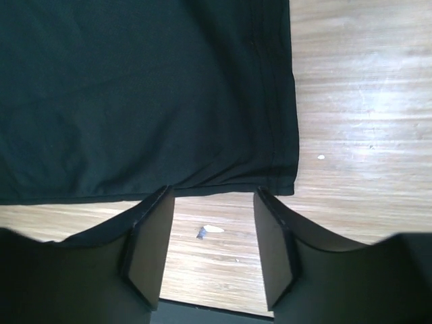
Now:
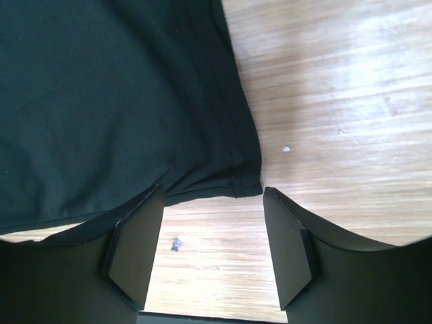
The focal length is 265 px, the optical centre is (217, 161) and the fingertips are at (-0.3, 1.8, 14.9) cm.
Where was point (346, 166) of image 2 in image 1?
[371, 178]
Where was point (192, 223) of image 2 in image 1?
[221, 214]
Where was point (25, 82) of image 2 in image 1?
[94, 66]
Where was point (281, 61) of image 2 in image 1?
[331, 81]
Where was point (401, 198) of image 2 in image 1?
[413, 212]
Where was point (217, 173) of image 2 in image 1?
[256, 171]
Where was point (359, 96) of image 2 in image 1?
[392, 119]
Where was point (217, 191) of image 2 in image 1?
[253, 187]
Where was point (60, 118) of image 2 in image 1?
[119, 102]
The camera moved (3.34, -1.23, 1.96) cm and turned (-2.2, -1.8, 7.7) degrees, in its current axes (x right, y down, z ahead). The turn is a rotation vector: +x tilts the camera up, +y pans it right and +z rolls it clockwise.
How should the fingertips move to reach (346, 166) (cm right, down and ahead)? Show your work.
In image 1: (371, 178)
Lens distortion: small
With the camera's turn undone = (371, 178) rotated by (2.2, 1.8, -7.7) degrees = (383, 146)
Parallax in x = 383 − 346 = 37 px
Pixels from centre = 383 − 217 = 166 px
Depth = (focal length × move right − pixels from centre × move ahead) ÷ parallax = (265 × 3.34 − 166 × 1.96) ÷ 37 = (885.1 − 325.36) ÷ 37 = 559.74 ÷ 37 = 15.1 cm
Right of the camera = (x − centre x) × depth ÷ focal length = (346 − 217) × 15.1 ÷ 265 = 7.4 cm
Down from the camera = (y − centre y) × depth ÷ focal length = (166 − 161) × 15.1 ÷ 265 = 0.3 cm
Offset = (right, down, depth) − fingertips = (7.4, 0.3, 15.1) − (-0.3, 1.8, 14.9) = (7.7, -1.5, 0.2) cm
If I closed now, would that point be between the fingertips? no
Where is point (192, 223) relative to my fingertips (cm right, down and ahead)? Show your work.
In image 1: (221, 214)
Lens distortion: small
With the camera's turn undone = (221, 214) rotated by (2.2, 1.8, -7.7) degrees = (236, 202)
Parallax in x = 236 − 192 = 44 px
Pixels from centre = 236 − 217 = 19 px
Depth = (focal length × move right − pixels from centre × move ahead) ÷ parallax = (265 × 3.34 − 19 × 1.96) ÷ 44 = (885.1 − 37.24) ÷ 44 = 847.86 ÷ 44 = 19.3 cm
Right of the camera = (x − centre x) × depth ÷ focal length = (192 − 217) × 19.3 ÷ 265 = -1.8 cm
Down from the camera = (y − centre y) × depth ÷ focal length = (223 − 161) × 19.3 ÷ 265 = 4.5 cm
Offset = (right, down, depth) − fingertips = (-1.8, 4.5, 19.3) − (-0.3, 1.8, 14.9) = (-1.5, 2.7, 4.4) cm
If I closed now, would that point be between the fingertips? no
